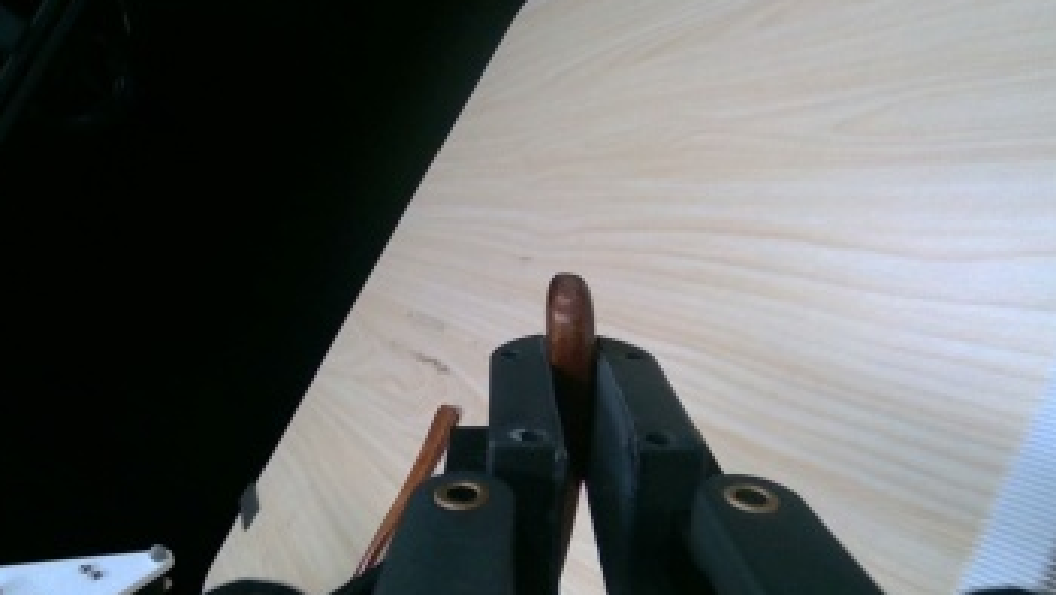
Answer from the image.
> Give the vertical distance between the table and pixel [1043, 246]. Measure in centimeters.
0
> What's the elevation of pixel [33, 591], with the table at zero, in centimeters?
15
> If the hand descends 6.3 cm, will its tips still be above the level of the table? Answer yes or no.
yes
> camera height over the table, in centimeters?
20
